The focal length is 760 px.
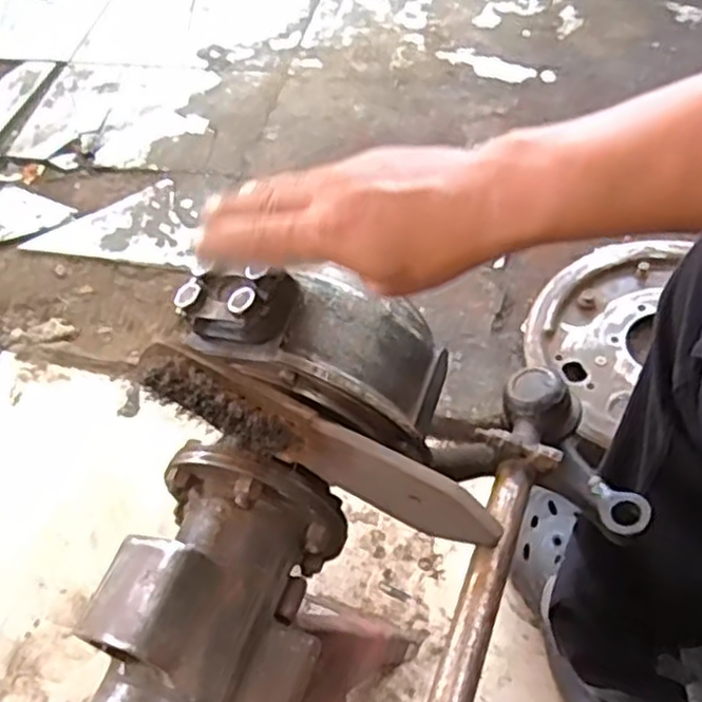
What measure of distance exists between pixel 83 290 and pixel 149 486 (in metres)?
0.322

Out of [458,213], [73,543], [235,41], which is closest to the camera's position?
[458,213]

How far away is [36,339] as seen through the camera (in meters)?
0.959

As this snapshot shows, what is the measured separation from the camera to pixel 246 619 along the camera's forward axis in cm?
43.3

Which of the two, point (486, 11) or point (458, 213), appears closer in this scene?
point (458, 213)

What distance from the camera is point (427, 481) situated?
424 millimetres

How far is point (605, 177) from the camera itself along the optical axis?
33.2 centimetres

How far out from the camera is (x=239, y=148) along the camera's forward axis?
1156 mm

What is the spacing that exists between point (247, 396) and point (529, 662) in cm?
43.0

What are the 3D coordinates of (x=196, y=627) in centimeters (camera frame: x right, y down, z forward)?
(-8.5, 15.3, 40.9)

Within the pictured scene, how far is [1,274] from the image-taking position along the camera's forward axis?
102.6 cm

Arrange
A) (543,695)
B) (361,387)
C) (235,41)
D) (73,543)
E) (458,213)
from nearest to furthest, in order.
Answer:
(458,213), (361,387), (543,695), (73,543), (235,41)

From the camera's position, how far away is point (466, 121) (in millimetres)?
1173

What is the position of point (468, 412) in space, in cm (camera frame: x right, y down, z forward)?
(12.9, 6.9, 85.3)

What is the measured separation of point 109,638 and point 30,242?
79.1 centimetres

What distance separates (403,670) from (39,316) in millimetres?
643

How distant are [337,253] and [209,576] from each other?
0.192m

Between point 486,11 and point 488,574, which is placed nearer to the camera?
point 488,574

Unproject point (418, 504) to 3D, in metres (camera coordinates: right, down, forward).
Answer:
(0.038, 0.086, 0.425)

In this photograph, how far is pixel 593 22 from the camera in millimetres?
1276

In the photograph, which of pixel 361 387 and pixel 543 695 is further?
pixel 543 695

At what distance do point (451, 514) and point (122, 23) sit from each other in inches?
48.21
